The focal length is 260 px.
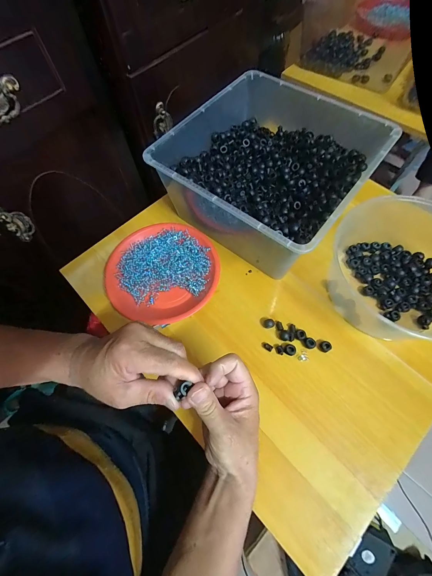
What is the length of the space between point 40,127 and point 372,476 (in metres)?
0.709

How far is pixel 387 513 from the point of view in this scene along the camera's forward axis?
0.553 meters

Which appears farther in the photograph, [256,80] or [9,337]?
[256,80]

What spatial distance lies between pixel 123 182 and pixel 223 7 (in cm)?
39.3

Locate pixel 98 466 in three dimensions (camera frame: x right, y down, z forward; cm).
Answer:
(-14.7, 22.3, 32.2)

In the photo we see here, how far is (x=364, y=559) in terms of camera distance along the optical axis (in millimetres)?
469

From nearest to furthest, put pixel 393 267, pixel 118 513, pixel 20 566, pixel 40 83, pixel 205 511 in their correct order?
pixel 20 566
pixel 205 511
pixel 118 513
pixel 40 83
pixel 393 267

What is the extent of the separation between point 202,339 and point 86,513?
24.2 centimetres

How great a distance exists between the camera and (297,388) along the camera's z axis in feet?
1.280

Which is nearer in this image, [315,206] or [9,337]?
[9,337]

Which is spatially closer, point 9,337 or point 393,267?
point 9,337

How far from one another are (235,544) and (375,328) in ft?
1.109

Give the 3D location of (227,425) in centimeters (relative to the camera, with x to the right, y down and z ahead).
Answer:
(1.2, 13.5, 25.3)

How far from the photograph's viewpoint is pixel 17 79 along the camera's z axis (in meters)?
0.345

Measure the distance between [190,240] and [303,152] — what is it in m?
0.274

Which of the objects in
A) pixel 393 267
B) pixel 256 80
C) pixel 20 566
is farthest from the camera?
pixel 256 80

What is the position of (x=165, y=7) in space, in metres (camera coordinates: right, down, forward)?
(-0.082, -0.452, 0.416)

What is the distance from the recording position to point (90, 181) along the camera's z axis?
579 millimetres

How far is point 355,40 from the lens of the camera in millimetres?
820

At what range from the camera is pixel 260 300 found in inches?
17.54

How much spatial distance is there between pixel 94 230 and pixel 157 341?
0.591 meters

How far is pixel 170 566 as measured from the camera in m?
0.276

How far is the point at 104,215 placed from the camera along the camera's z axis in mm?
692
